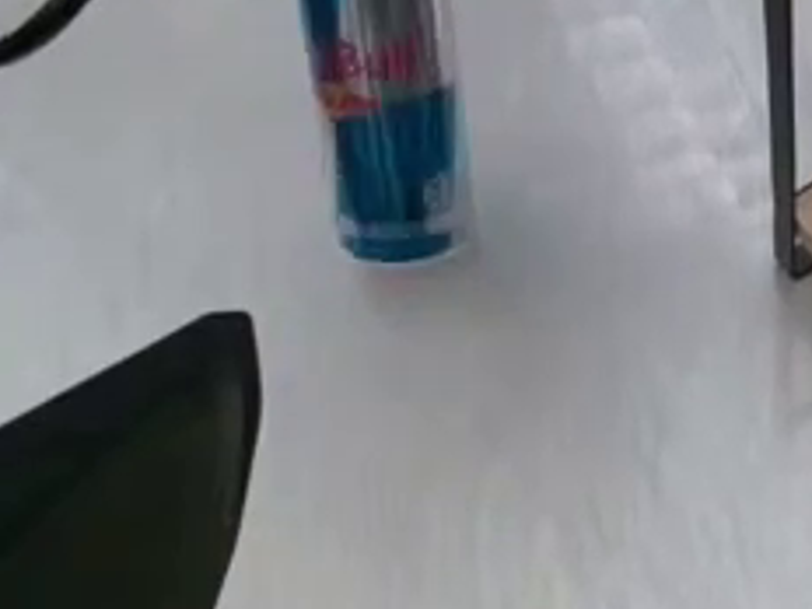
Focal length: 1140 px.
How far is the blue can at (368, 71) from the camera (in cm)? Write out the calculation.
True size: about 4.4 cm
Edge pixels: (317, 80), (448, 58)
Apparent size = sqrt((448 - 317)^2 + (80 - 58)^2) = 133 px
Distance from the camera = focal length * true size / apparent size = 1140 * 4.4 / 133 = 37.7 cm
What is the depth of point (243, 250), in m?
0.463
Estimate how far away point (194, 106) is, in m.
0.510
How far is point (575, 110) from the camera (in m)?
0.467
